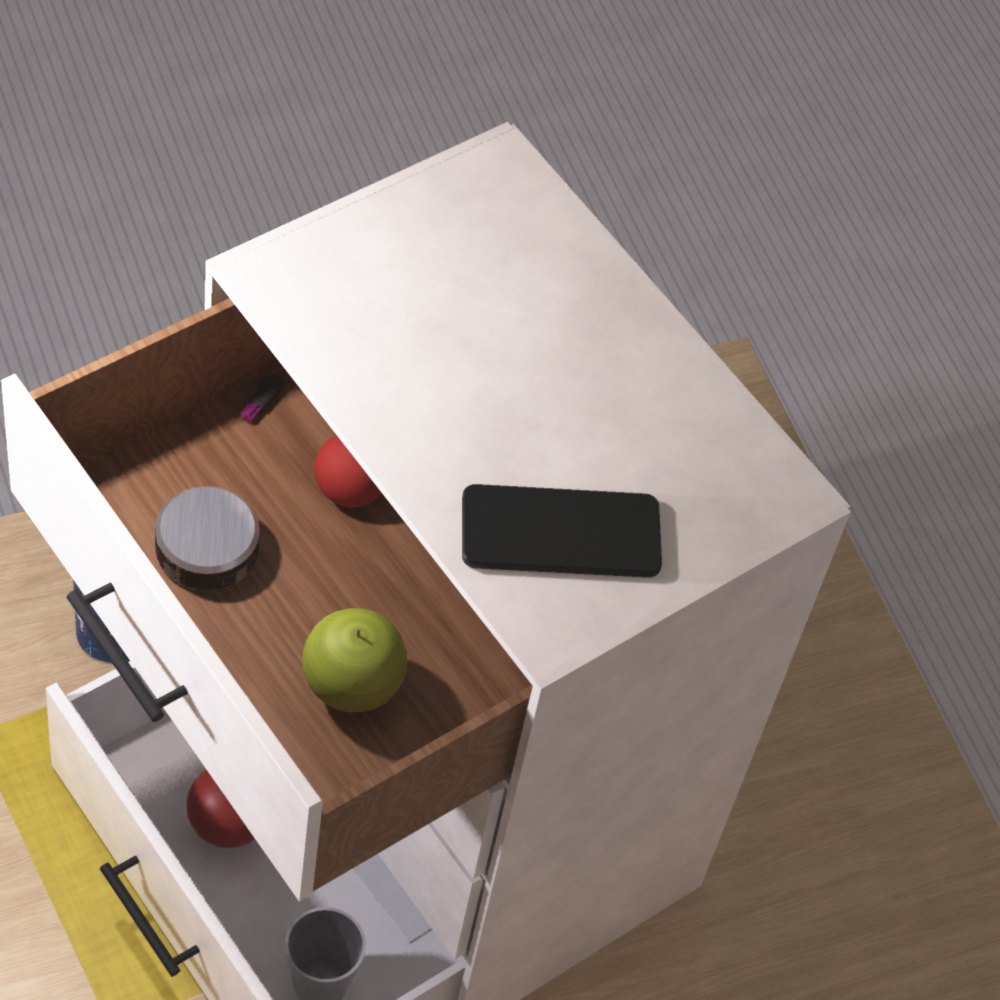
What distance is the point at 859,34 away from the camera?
417.6cm

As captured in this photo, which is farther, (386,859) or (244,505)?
(386,859)

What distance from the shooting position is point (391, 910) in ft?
8.294

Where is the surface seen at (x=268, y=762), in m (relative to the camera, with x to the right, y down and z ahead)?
(-0.168, 0.191, 1.879)

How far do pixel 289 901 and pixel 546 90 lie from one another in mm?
1850

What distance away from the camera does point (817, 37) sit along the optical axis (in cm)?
416.2

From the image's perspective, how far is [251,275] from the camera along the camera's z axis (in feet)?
6.871

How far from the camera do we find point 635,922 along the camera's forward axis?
254.9cm

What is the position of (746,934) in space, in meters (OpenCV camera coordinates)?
(0.245, 0.433, 2.571)

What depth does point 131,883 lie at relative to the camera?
2516 mm

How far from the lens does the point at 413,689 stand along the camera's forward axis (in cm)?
208.8

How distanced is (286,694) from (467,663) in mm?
151

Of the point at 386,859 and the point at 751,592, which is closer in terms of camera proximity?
the point at 751,592

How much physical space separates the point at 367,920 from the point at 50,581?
1.666 ft

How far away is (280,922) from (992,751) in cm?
129.1

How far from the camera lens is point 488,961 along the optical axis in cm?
234.7

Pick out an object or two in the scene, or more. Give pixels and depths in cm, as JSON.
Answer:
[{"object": "can", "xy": [207, 538], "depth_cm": 210.5}, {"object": "phone", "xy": [561, 530], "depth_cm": 197.9}]
